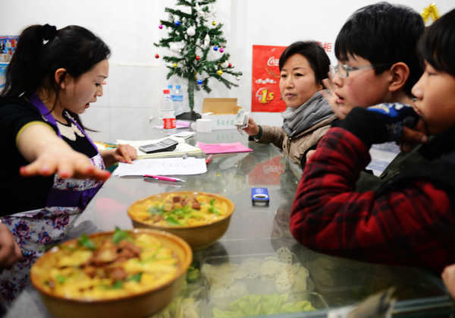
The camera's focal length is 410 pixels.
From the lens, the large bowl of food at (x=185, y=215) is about 82.3 cm away.
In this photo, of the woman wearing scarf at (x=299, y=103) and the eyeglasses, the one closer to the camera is the eyeglasses.
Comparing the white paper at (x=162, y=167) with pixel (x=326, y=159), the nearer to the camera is pixel (x=326, y=159).
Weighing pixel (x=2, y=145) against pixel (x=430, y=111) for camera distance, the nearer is pixel (x=430, y=111).
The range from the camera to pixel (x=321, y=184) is 80.5 cm.
